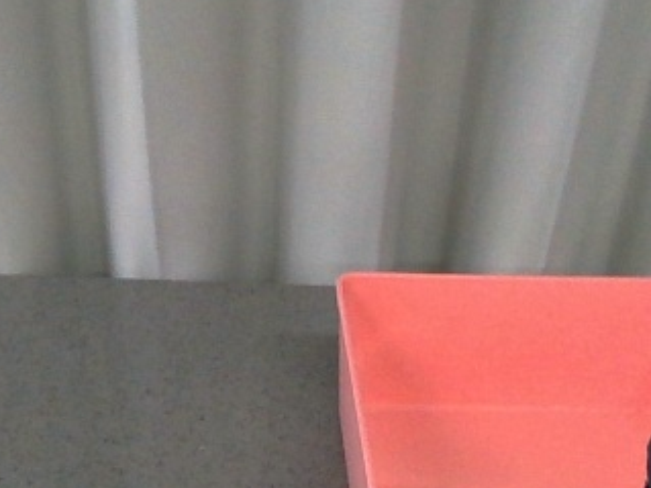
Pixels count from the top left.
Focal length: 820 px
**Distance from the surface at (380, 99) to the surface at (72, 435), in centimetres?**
34.5 centimetres

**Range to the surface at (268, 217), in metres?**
0.739 metres

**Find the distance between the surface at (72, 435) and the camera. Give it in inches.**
21.0 inches

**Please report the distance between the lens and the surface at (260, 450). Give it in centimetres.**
53.5 centimetres

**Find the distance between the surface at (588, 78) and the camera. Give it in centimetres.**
64.7 centimetres

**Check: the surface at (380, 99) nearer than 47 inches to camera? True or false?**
true

